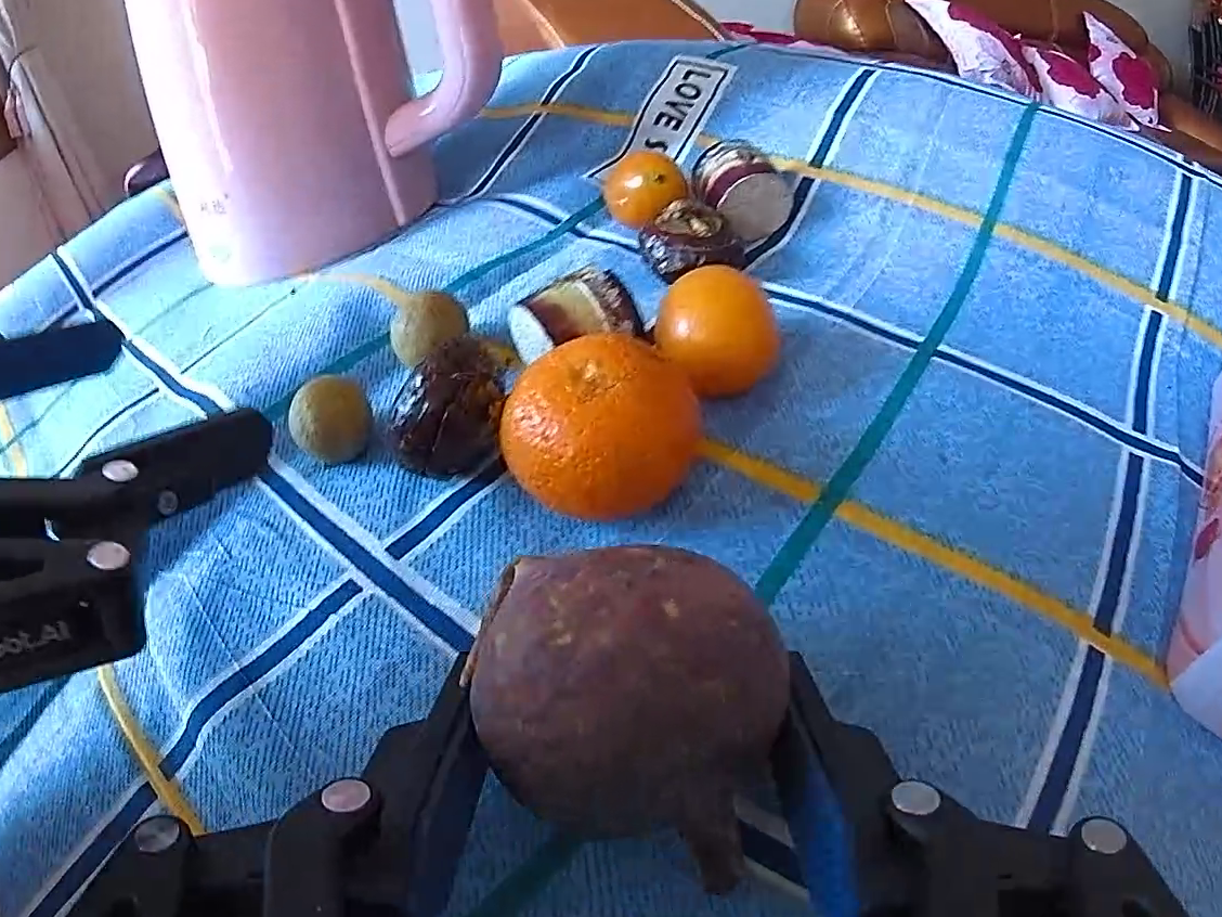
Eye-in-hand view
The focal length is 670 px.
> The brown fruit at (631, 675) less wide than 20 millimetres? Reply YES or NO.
NO
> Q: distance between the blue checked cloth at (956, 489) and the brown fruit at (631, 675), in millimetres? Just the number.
117
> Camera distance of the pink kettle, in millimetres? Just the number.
232
